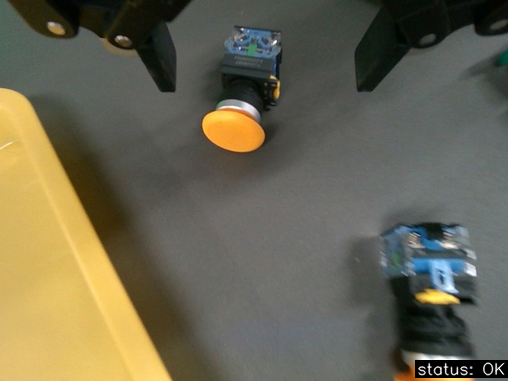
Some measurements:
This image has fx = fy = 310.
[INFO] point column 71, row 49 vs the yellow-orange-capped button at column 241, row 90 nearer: yellow-orange-capped button at column 241, row 90
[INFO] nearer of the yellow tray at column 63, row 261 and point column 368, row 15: yellow tray at column 63, row 261
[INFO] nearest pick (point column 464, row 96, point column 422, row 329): point column 422, row 329
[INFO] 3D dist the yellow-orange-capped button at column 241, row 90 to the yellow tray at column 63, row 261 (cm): 15.2
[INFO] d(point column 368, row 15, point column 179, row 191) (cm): 19.4
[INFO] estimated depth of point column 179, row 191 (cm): 20.0
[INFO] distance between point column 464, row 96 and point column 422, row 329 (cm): 15.6
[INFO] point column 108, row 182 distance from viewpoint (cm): 20.5
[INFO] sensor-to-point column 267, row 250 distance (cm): 18.3
